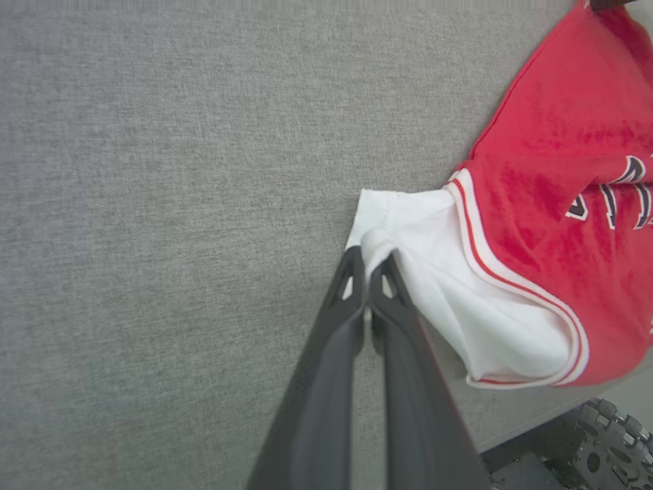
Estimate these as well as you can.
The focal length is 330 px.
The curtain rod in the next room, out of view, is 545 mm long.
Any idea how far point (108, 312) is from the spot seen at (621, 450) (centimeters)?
59.2 centimetres
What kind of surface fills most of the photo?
Gray fabric surface
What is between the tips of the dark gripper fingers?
A pinch of white cloth
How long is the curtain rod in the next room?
The curtain rod is 545 mm long.
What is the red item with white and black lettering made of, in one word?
Fabric
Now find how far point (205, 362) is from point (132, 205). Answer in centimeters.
6.8 centimetres
